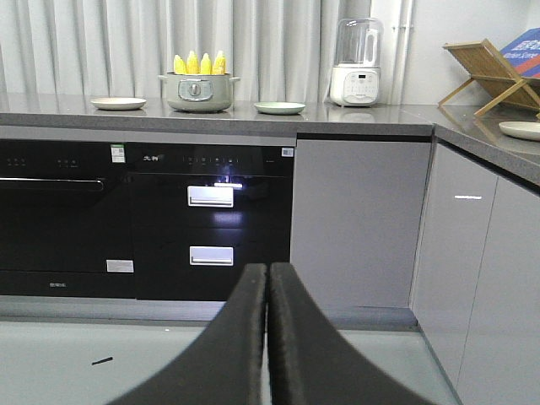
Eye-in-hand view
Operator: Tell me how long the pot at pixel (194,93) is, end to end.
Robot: around 0.23m
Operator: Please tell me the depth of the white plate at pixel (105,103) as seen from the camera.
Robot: around 1.49m
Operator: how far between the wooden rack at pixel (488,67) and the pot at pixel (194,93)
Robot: around 1.11m
